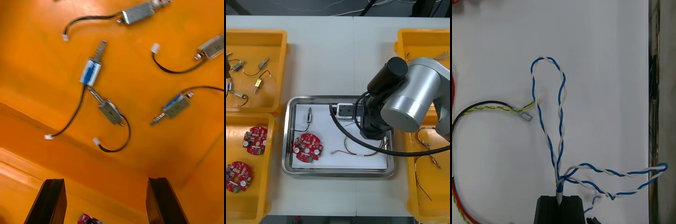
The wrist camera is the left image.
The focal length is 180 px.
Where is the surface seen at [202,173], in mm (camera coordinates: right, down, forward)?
(115, 79, 242)

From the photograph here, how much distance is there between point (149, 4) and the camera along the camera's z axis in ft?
0.573

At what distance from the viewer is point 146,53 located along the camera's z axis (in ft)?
0.669

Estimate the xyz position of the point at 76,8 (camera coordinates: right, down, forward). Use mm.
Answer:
(-38, -112, 189)

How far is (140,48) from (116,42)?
28 millimetres

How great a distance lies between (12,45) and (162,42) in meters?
0.171

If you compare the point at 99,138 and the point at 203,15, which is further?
the point at 99,138

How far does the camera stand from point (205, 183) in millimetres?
232

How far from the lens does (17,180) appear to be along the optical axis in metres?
0.186

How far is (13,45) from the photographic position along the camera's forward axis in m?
0.202

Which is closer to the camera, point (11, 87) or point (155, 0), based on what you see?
point (155, 0)

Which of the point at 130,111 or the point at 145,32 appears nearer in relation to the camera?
the point at 145,32

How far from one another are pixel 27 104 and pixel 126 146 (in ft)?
0.449

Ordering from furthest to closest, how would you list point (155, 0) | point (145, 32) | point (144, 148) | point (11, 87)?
point (144, 148) > point (11, 87) > point (145, 32) > point (155, 0)

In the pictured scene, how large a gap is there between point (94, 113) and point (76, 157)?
0.056 meters

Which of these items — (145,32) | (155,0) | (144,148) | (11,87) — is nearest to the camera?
(155,0)

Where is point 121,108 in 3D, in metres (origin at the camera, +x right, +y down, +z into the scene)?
(0.012, -0.005, 0.226)

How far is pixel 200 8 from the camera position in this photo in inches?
7.41

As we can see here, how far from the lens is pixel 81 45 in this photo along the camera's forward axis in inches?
7.95

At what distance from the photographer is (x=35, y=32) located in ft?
0.646

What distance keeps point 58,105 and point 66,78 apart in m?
0.037

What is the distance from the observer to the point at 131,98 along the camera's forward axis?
0.222 metres

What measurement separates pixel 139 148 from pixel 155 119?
48mm
